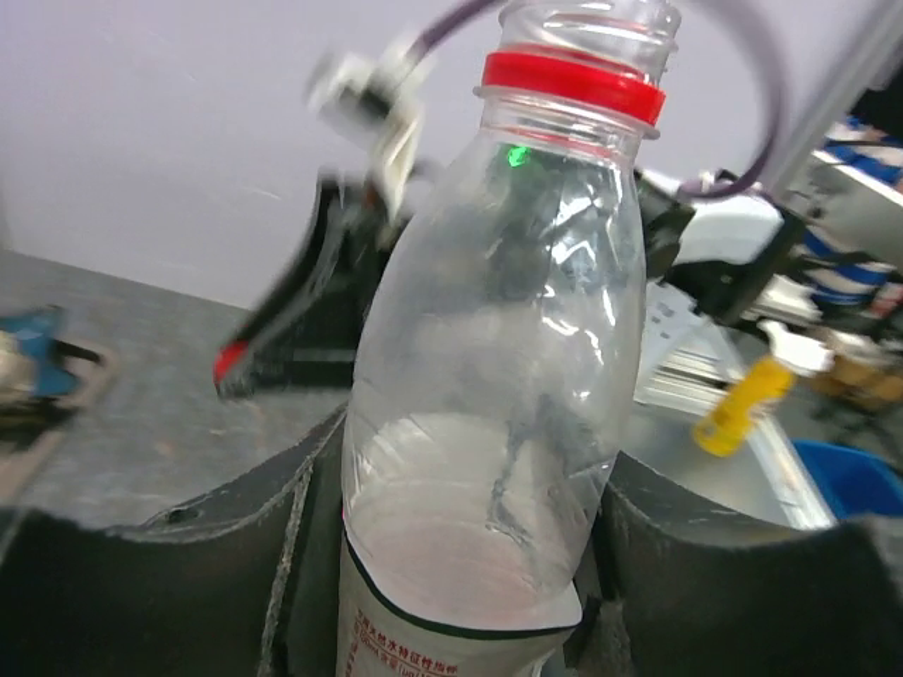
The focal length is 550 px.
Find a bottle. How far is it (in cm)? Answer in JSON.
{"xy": [500, 349], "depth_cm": 8.4}
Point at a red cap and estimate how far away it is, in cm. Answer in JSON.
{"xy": [556, 76], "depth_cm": 8.3}
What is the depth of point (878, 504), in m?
1.621
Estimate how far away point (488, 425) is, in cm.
8.5
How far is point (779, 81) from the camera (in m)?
0.681
